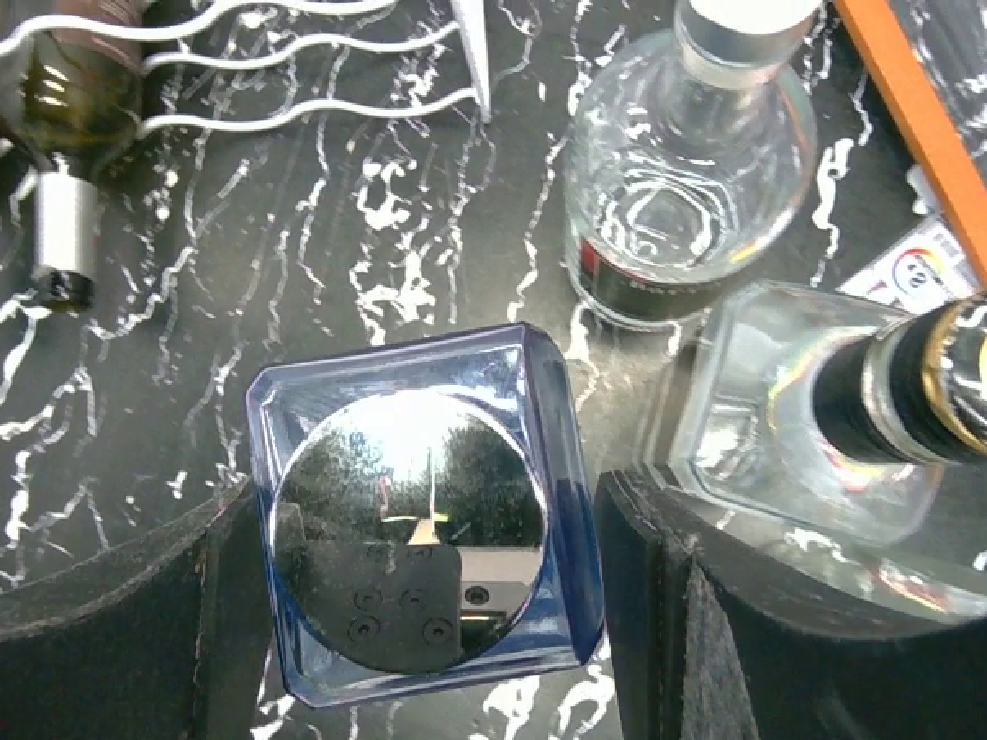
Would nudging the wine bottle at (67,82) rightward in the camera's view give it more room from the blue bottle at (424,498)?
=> no
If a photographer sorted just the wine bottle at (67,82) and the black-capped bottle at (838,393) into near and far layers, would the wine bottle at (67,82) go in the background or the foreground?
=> the background
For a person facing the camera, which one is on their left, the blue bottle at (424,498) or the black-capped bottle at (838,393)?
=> the black-capped bottle
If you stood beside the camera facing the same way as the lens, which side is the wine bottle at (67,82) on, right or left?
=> left
